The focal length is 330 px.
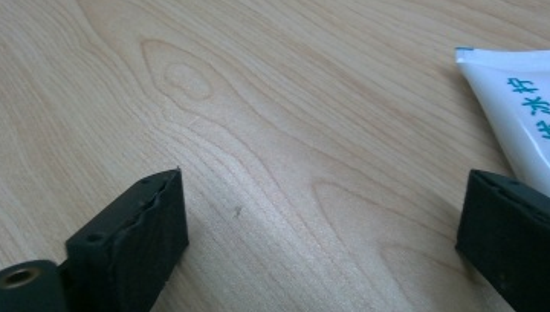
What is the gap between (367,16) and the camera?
149 mm

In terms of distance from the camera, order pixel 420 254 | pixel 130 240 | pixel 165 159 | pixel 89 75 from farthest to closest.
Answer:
1. pixel 89 75
2. pixel 165 159
3. pixel 420 254
4. pixel 130 240

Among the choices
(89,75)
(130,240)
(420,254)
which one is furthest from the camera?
(89,75)

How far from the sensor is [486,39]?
138 millimetres

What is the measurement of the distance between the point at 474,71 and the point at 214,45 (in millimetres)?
103

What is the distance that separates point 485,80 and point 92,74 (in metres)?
0.150

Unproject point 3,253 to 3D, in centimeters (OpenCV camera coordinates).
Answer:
(-8.1, 2.9, 10.3)

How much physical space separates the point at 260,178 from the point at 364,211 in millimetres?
35

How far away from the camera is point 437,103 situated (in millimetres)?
123

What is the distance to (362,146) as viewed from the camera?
0.377 feet

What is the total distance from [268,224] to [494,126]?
0.267ft

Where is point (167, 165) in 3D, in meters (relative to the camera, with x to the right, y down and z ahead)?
(-0.037, 0.003, 0.116)

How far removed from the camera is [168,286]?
95mm

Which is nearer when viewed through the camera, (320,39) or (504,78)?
(504,78)

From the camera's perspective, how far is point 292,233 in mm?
101

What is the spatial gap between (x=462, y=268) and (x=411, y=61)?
0.270 ft

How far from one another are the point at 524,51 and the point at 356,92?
2.98 inches

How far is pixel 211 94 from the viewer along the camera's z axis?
0.131 metres

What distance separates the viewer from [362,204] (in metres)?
0.104

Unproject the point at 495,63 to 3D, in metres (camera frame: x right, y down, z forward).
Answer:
(0.080, -0.034, 0.116)

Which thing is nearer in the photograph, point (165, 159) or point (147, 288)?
point (147, 288)

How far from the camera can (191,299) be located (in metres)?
0.093

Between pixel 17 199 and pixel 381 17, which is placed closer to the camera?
pixel 17 199
